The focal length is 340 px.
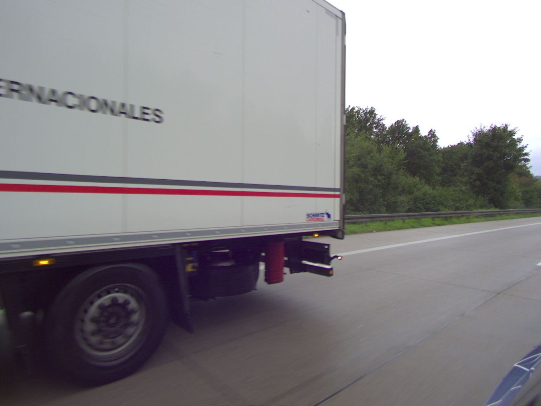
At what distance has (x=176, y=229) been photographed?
2872 mm

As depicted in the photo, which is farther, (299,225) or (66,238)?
(299,225)

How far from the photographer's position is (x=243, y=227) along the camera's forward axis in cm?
331

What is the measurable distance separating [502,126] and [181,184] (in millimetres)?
45248

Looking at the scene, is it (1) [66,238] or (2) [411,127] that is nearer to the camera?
(1) [66,238]

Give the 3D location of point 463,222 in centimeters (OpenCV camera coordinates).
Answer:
(1282, 125, 2301)

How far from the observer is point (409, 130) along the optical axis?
74.0 metres

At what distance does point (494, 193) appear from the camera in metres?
38.7

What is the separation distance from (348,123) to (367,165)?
2151 centimetres

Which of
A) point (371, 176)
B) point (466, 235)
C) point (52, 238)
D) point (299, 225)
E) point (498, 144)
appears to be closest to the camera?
point (52, 238)

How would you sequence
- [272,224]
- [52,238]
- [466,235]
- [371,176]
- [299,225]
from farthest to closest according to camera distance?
[371,176]
[466,235]
[299,225]
[272,224]
[52,238]

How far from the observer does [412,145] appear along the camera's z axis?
239 ft

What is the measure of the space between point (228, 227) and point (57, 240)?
55.5 inches

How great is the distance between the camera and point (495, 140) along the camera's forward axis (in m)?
38.1

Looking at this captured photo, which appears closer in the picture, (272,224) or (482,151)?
(272,224)

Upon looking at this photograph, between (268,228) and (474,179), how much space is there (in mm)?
42463

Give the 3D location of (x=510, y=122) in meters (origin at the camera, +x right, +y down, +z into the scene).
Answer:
(28.38, -9.13, 40.95)

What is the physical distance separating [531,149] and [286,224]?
46.2 meters

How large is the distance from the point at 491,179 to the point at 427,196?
14.4 meters

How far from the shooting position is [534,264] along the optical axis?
26.6ft

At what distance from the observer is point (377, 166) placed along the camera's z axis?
2682 centimetres

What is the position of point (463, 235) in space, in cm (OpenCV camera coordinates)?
(808, 131, 1454)

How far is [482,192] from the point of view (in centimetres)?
3912
